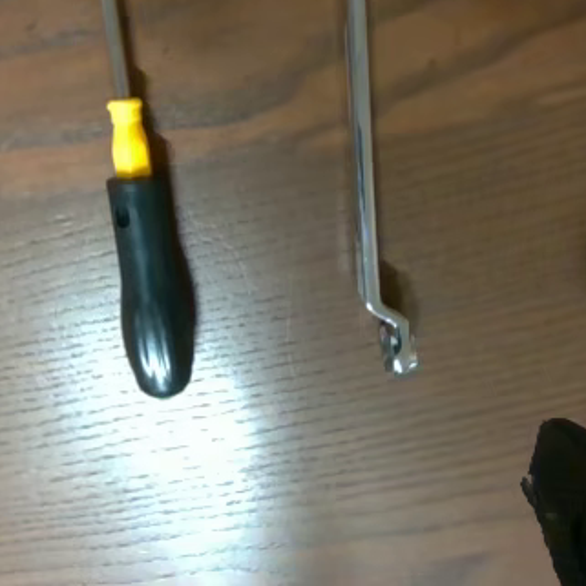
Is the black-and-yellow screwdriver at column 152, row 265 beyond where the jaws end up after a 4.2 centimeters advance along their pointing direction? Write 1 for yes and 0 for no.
1
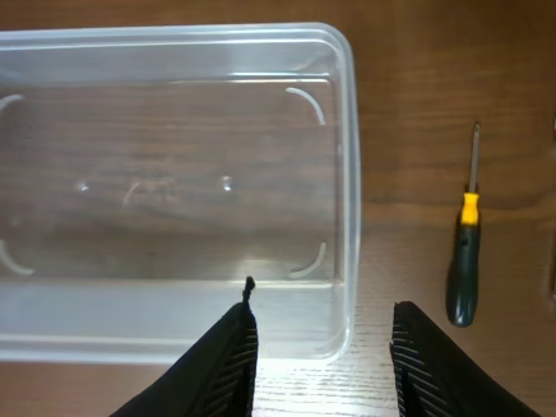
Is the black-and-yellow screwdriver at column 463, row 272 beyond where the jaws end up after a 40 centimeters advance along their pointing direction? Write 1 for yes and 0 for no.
0
